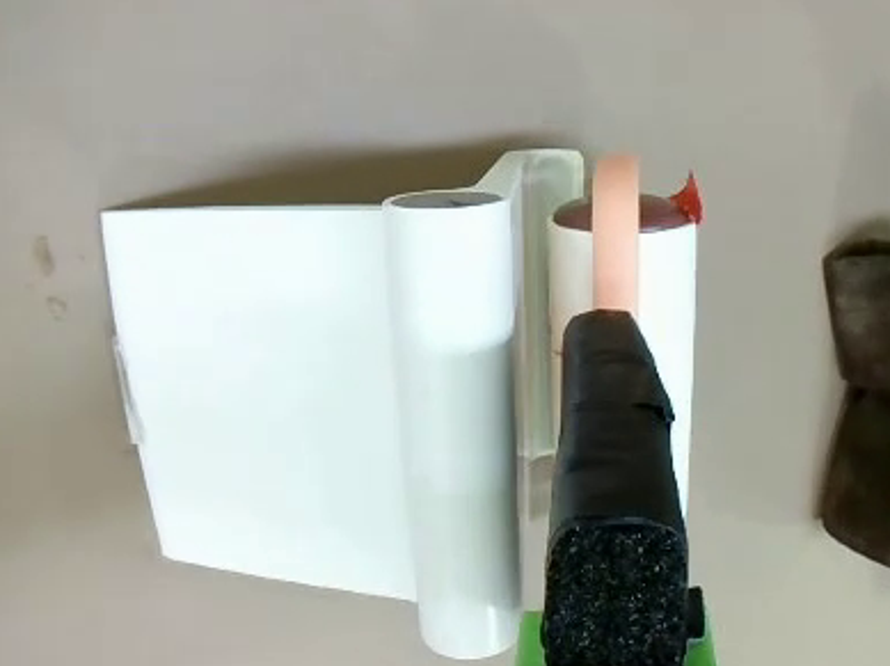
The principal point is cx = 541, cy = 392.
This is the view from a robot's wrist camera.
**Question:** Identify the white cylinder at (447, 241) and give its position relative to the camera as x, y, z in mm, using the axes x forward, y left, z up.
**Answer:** (156, 18, 29)

